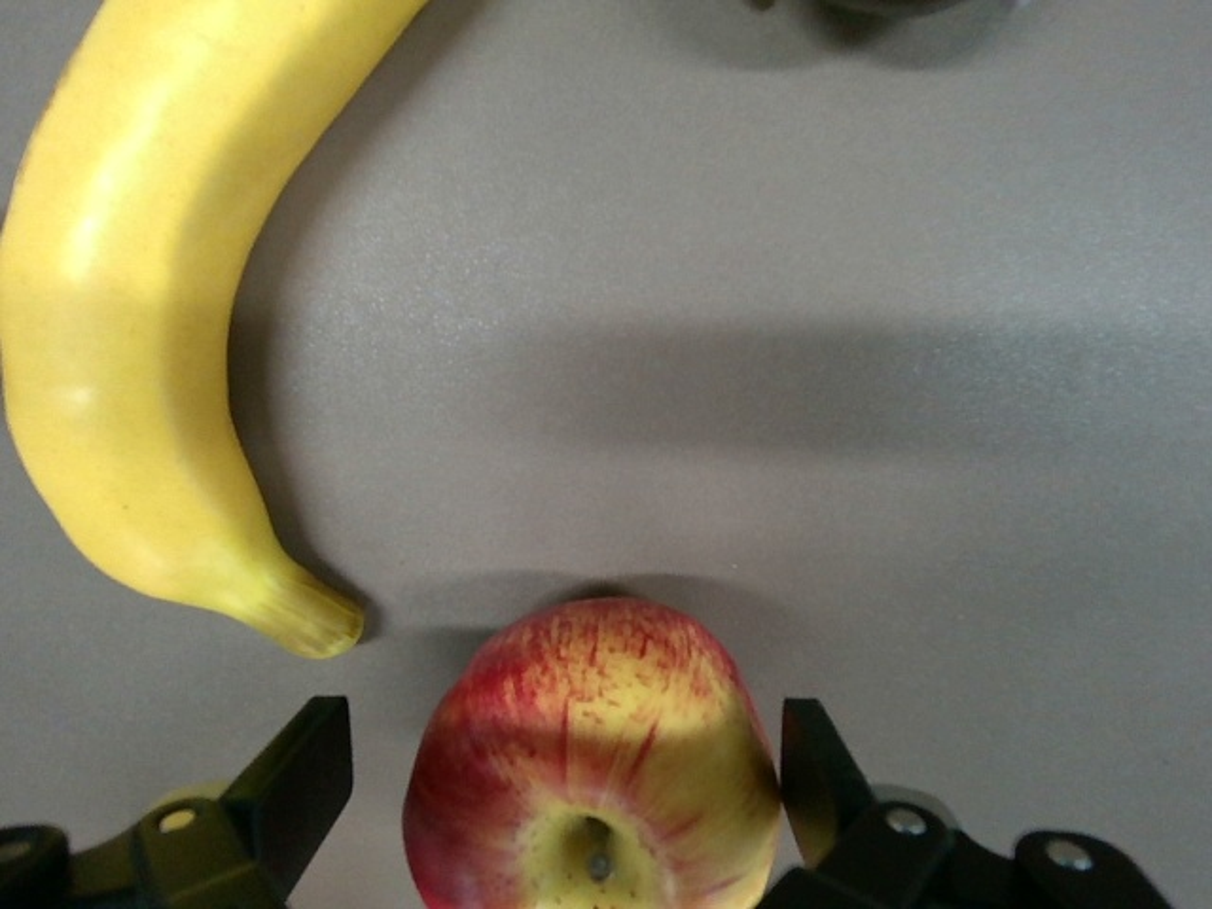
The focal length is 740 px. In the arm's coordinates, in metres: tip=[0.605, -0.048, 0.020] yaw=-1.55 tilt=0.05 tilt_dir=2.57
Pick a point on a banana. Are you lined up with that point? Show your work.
Banana: pixel (186, 108)
Where the gripper would land: (566, 740)
Gap right in the picture ≈ -0.066 m
Gap up in the picture ≈ 0.131 m
Picture right, in the arm's axes = (cos(yaw), sin(yaw)) = (cos(-1.55), sin(-1.55)) = (0.021, -1.000)
Picture up, in the arm's axes = (-sin(yaw), cos(yaw)) = (1.000, 0.021)
Move = gap right × picture right + gap up × picture up = -0.066 × (0.021, -1.000) + 0.131 × (1.000, 0.021) = (0.130, 0.069) m
New position = tip + move = (0.605, -0.048) + (0.130, 0.069) = (0.735, 0.021) m
Length of the move = √(0.130² + 0.069²) = 0.147 m
Lined up (within 0.02 m)? 0.147 ≥ 0.02, so no
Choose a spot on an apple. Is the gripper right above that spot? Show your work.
Apple: pixel (595, 767)
Where the gripper would land: (566, 740)
Gap right in the picture ≈ 0.009 m
Gap up in the picture ≈ 0.016 m, after correcting for the viewing angle (in raw pixels, the point is below the landing spot)
Picture right, in the arm's axes = (cos(yaw), sin(yaw)) = (cos(-1.55), sin(-1.55)) = (0.021, -1.000)
Picture up, in the arm's axes = (-sin(yaw), cos(yaw)) = (1.000, 0.021)
Move = gap right × picture right + gap up × picture up = 0.009 × (0.021, -1.000) + 0.016 × (1.000, 0.021) = (0.016, -0.009) m
New position = tip + move = (0.605, -0.048) + (0.016, -0.009) = (0.621, -0.057) m
Length of the move = √(0.016² + (-0.009)²) = 0.018 m
Lined up (within 0.02 m)? 0.018 < 0.02, so yes
